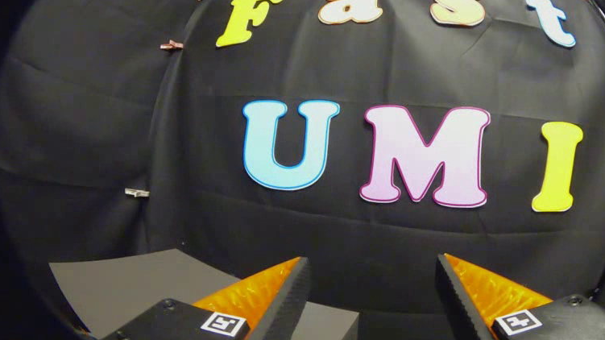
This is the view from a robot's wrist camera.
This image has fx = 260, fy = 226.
The spot at pixel (242, 128) is at a depth of 1029 mm.
The depth of the spot at pixel (429, 97) is 661 mm.
The distance from the camera to the spot at pixel (410, 259) comes out to 692 mm.
Measured from the camera, the farther of the spot at pixel (303, 74) and the spot at pixel (366, 270) is the spot at pixel (303, 74).
In this image, the depth of the spot at pixel (288, 39) is roughly 962 mm.
From where the picture was taken, the spot at pixel (267, 191) is about 944 mm away.
